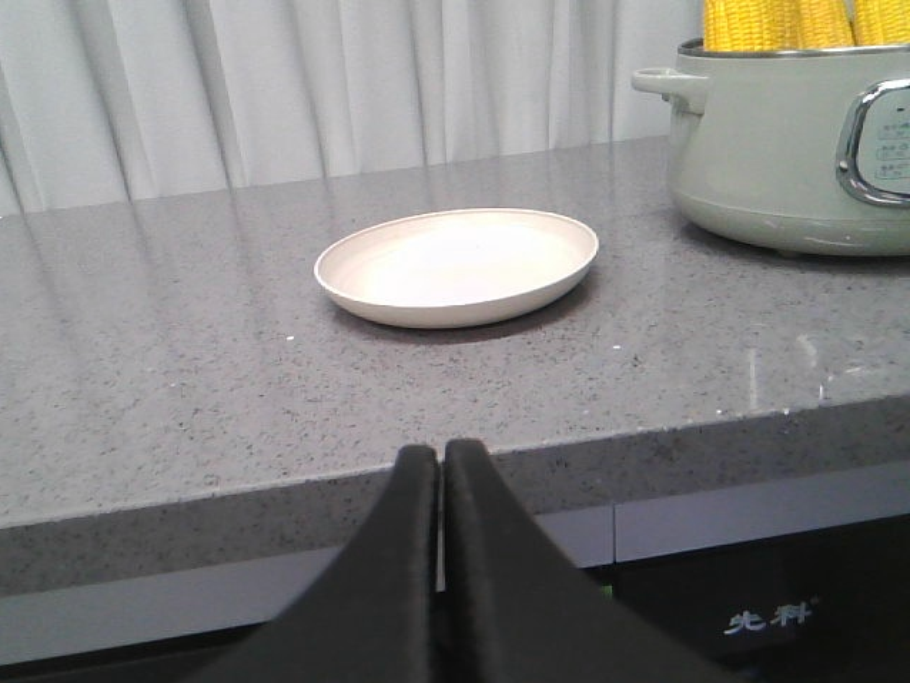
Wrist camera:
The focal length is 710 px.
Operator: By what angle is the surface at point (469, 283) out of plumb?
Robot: 88 deg
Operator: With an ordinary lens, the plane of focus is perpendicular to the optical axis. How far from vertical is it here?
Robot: 26 deg
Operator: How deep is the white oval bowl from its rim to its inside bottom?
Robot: 25mm
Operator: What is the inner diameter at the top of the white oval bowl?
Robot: 187mm
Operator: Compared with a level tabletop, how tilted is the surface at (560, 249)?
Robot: 25 deg
